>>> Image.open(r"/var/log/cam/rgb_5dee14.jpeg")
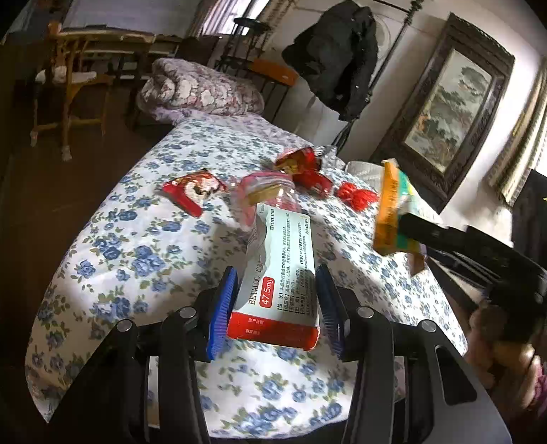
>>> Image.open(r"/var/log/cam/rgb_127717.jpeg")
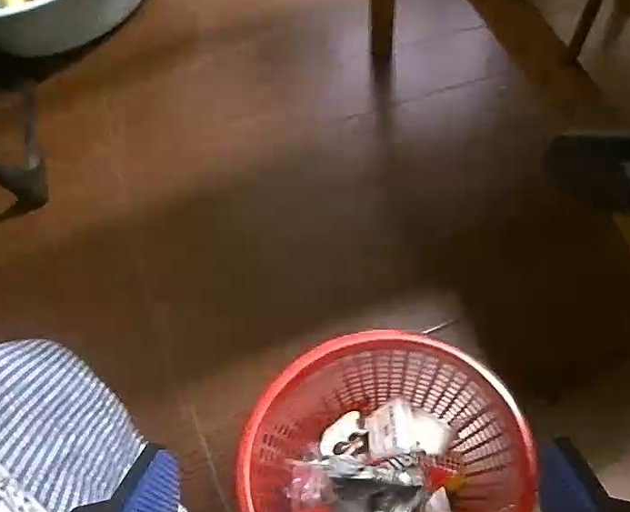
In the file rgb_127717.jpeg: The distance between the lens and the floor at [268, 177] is 69.0 centimetres.
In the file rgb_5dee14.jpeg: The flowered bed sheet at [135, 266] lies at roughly 13.0 centimetres from the camera.
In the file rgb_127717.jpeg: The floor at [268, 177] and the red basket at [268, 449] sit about 38.0 centimetres from each other.
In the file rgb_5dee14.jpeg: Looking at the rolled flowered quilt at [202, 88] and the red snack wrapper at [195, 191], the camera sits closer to the red snack wrapper.
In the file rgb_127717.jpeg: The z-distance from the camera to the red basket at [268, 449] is 39.6 centimetres.
